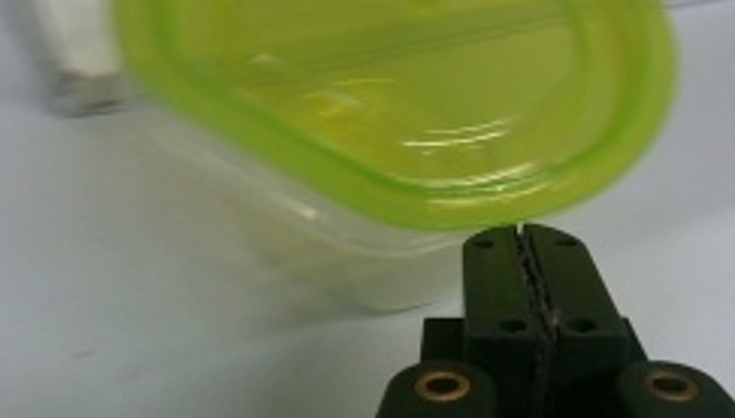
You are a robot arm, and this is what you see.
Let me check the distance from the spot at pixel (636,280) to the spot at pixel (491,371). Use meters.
0.109
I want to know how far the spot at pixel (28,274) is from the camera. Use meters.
0.155
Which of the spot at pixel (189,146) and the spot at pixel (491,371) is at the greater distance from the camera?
spot at pixel (189,146)
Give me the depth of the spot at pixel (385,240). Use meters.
0.169
